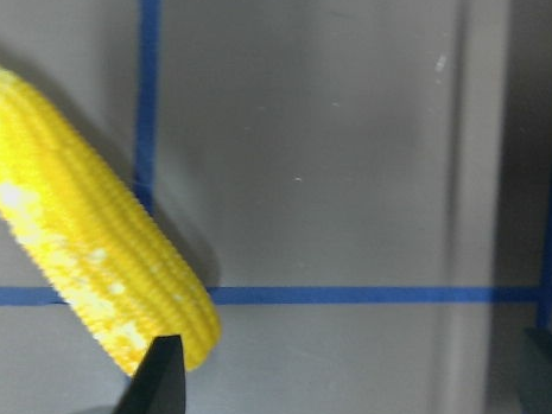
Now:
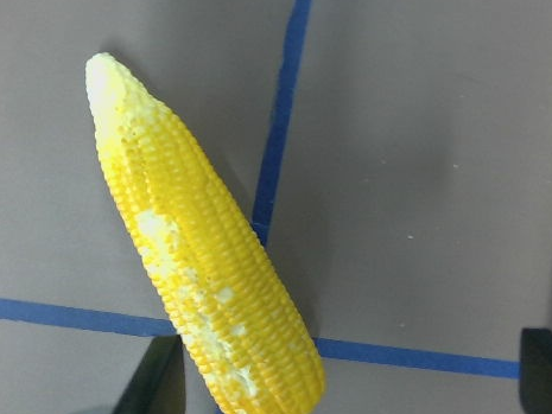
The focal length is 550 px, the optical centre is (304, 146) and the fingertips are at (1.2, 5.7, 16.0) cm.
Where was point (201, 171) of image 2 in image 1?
[57, 137]
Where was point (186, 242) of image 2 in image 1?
[50, 209]
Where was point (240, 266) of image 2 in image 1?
[111, 227]
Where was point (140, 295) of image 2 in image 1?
[27, 267]
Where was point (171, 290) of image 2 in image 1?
[44, 257]
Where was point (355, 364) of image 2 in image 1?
[260, 307]
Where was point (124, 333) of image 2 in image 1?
[20, 305]
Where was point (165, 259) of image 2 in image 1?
[32, 227]
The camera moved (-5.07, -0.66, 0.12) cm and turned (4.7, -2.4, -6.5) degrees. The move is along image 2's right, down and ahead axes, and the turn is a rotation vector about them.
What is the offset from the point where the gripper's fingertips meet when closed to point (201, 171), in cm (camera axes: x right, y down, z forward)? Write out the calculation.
In image 1: (57, 137)
Lens distortion: small
Corrected for the turn = (57, 137) rotated by (-4.7, 2.4, 6.5) degrees = (84, 156)
Shift in x = 84 − 201 = -117 px
Pixels from centre = 84 − 304 = -220 px
Depth = (focal length × move right − pixels from centre × move ahead) / shift = (550 × (-5.07) − (-220) × 0.12) / (-117) = (-2788.5 − (-26.4)) / (-117) = -2762.1 / (-117) = 23.6 cm
Right of the camera = (x − centre x) × depth / focal length = (201 − 304) × 23.6 / 550 = -4.4 cm
Down from the camera = (y − centre y) × depth / focal length = (171 − 146) × 23.6 / 550 = 1.1 cm
From the fingertips = (right, down, depth) − fingertips = (-4.4, 1.1, 23.6) − (1.2, 5.7, 16.0) = (-5.6, -4.6, 7.6) cm
Would the fingertips close on that exact spot? no
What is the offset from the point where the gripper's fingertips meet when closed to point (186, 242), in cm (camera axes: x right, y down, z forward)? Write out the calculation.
In image 1: (50, 209)
Lens distortion: small
Corrected for the turn = (50, 209) rotated by (-4.7, 2.4, 6.5) degrees = (67, 226)
Shift in x = 67 − 186 = -119 px
Pixels from centre = 67 − 304 = -237 px
Depth = (focal length × move right − pixels from centre × move ahead) / shift = (550 × (-5.07) − (-237) × 0.12) / (-119) = (-2788.5 − (-28.44)) / (-119) = -2760.06 / (-119) = 23.2 cm
Right of the camera = (x − centre x) × depth / focal length = (186 − 304) × 23.2 / 550 = -5.0 cm
Down from the camera = (y − centre y) × depth / focal length = (242 − 146) × 23.2 / 550 = 4.0 cm
From the fingertips = (right, down, depth) − fingertips = (-5.0, 4.0, 23.2) − (1.2, 5.7, 16.0) = (-6.2, -1.7, 7.2) cm
Would the fingertips close on that exact spot? no
